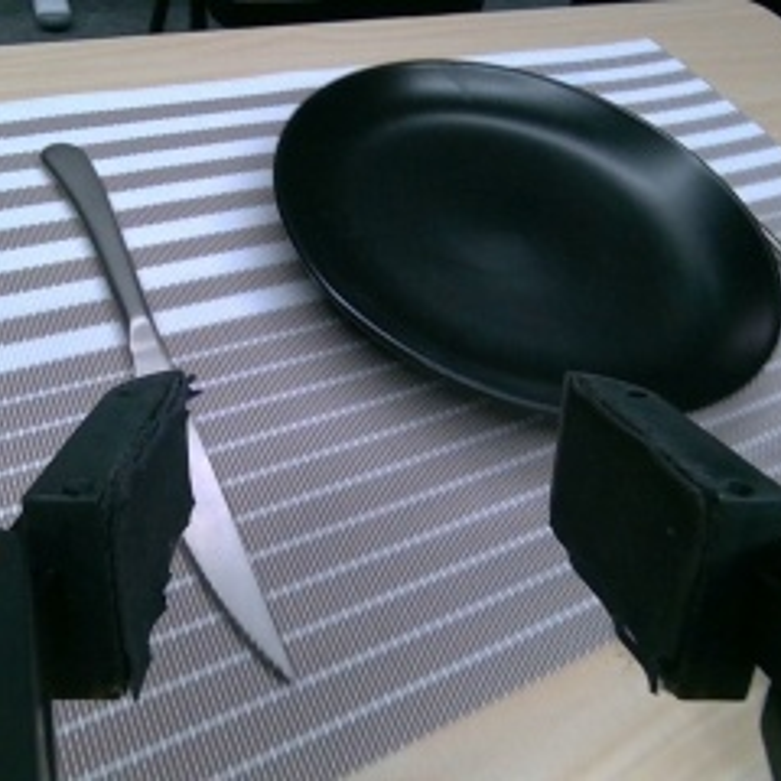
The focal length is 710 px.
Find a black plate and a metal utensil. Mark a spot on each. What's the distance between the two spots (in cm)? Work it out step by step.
Black plate: at (525, 235), depth ≈ 30.4 cm
Metal utensil: at (213, 532), depth ≈ 21.1 cm
Difference across the image ≈ 16.3 cm
Depth difference = 30.4 − 21.1 = 9.3 cm
Distance = √(difference across the image² + depth difference²) = √(16.3² + 9.3²) = 18.8 cm
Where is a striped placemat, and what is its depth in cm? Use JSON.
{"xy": [385, 473], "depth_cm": 23.2}
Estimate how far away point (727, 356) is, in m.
0.26
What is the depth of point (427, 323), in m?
0.26
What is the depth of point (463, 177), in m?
0.32
